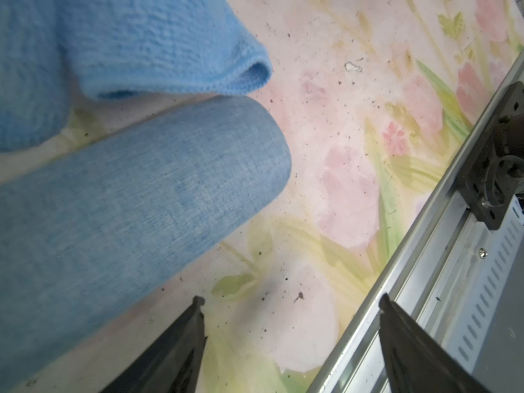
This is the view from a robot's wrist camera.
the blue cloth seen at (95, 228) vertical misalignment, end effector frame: 36 millimetres up.
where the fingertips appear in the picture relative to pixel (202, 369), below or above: Above.
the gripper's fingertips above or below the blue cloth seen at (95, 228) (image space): Below.
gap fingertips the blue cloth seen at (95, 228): 88 millimetres.
